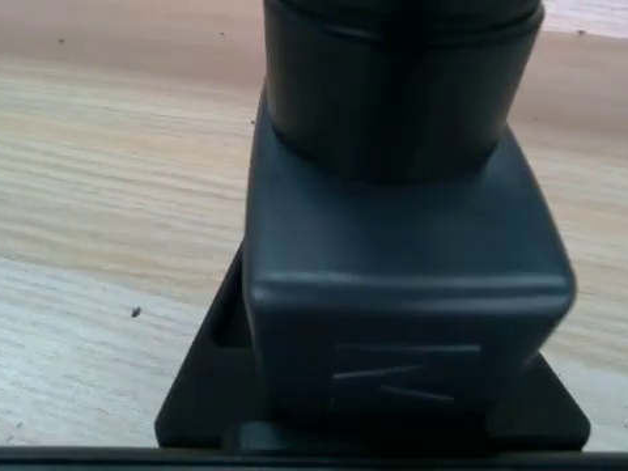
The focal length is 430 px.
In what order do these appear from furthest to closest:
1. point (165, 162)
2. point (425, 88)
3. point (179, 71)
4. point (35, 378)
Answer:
point (179, 71) > point (165, 162) > point (35, 378) > point (425, 88)

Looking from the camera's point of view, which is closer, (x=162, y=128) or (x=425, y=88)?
(x=425, y=88)

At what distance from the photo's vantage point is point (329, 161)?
6.3 centimetres

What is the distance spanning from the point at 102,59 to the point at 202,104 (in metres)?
0.093

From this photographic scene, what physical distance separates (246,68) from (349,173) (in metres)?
0.262

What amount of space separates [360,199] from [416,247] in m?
0.011

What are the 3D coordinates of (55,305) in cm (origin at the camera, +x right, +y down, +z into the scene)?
(-9.7, 2.6, 15.9)

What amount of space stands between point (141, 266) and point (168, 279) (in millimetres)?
14

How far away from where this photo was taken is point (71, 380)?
0.140 metres

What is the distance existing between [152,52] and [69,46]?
0.201ft

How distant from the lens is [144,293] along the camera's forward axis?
6.52 inches

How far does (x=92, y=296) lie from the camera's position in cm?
16.3

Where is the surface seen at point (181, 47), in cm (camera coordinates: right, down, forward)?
(-9.7, -13.8, 31.1)

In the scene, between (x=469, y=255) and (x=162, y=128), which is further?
(x=162, y=128)

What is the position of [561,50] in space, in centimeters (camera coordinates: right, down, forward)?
(17.5, -13.0, 29.5)

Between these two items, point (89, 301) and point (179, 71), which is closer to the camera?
point (89, 301)

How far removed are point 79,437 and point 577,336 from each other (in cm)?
17.3

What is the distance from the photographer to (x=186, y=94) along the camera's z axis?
269 millimetres

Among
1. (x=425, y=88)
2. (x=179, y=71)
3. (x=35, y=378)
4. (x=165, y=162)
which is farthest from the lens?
(x=179, y=71)

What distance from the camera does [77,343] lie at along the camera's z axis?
14.9 cm

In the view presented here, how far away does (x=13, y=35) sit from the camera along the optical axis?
0.315m

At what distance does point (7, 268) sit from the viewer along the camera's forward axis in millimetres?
170

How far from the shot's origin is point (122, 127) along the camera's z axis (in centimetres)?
24.1
